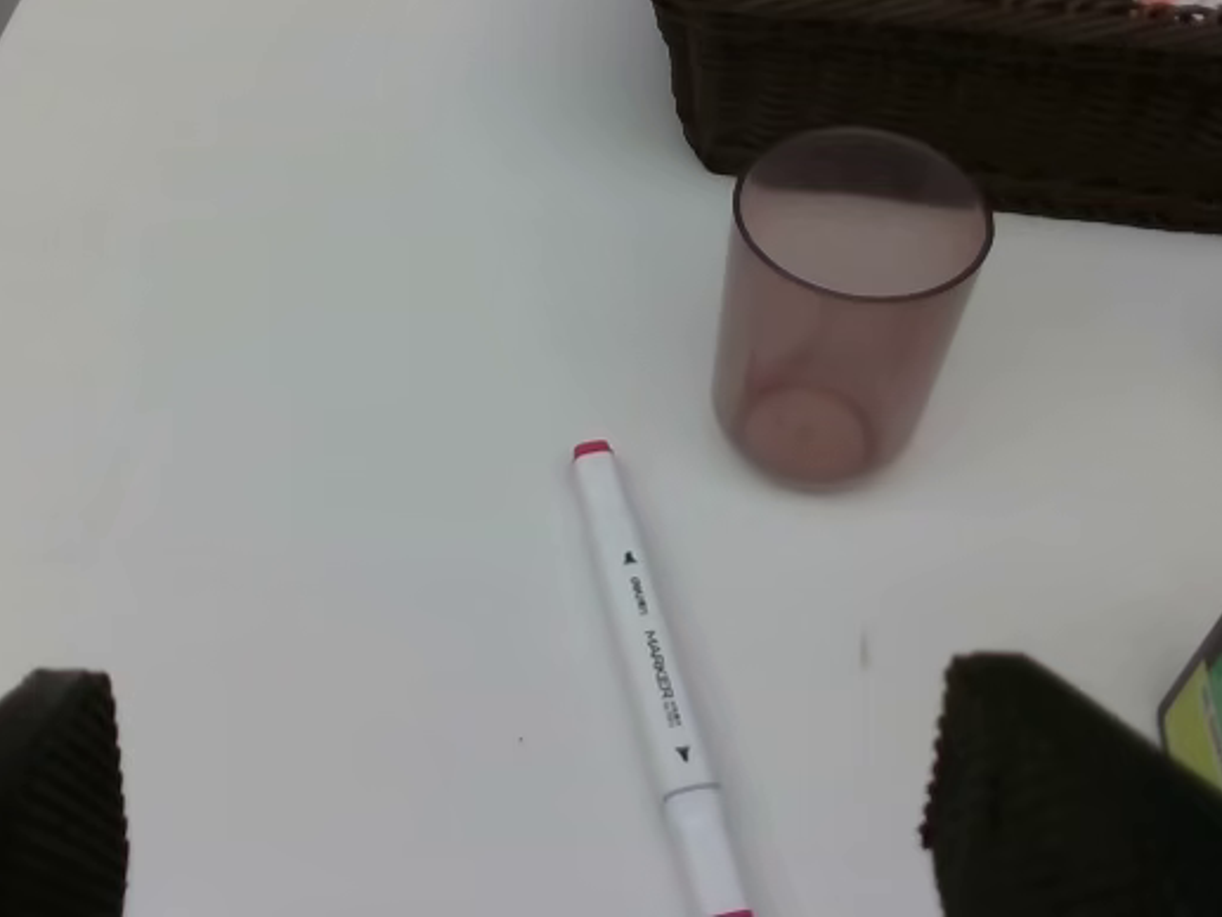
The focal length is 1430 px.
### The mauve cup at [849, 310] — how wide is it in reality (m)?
0.060

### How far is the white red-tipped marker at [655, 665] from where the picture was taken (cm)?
35.9

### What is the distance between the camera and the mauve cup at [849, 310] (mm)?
343

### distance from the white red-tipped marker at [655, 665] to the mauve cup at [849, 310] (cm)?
10.0

